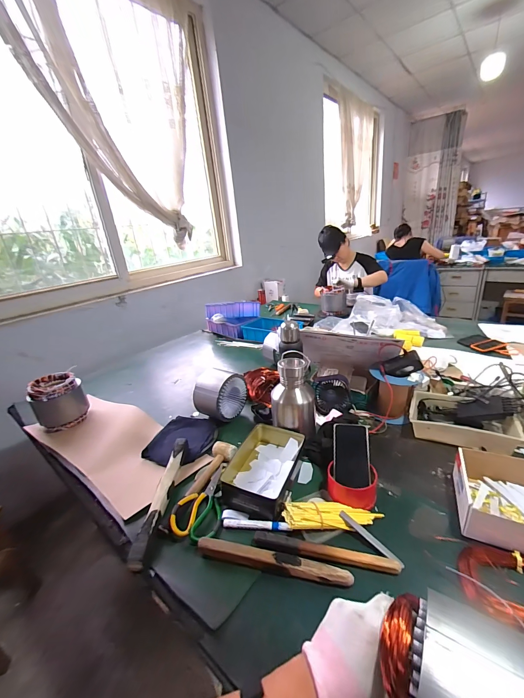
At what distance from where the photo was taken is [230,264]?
2.522m

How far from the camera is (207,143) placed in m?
2.347

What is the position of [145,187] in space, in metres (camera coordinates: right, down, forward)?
(-0.688, -0.955, 1.738)

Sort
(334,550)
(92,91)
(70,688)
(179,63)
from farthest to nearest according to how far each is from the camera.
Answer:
(179,63), (92,91), (70,688), (334,550)

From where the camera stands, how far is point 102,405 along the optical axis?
1062 mm

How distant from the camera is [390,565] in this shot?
515mm

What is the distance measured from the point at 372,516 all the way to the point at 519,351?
1.078 meters

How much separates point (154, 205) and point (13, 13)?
90.8 cm

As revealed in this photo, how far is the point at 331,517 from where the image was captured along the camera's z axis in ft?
1.937

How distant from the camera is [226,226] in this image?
97.11 inches

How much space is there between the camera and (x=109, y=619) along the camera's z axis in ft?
3.794

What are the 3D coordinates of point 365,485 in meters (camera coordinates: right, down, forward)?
(0.223, 0.295, 0.635)

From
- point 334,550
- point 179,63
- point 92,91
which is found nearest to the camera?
point 334,550

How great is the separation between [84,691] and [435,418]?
4.817ft

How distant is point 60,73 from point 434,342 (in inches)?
87.05

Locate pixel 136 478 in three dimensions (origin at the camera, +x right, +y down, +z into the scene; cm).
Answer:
(-33.6, 34.6, 78.6)

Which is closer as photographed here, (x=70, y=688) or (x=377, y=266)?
(x=70, y=688)

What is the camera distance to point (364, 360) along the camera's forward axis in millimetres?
952

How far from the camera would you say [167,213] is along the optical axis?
1.846 metres

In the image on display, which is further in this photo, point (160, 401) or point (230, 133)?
point (230, 133)

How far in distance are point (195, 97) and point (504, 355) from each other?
8.698 ft

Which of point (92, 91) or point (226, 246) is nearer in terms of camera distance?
point (92, 91)

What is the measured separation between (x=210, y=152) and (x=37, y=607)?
9.561 feet
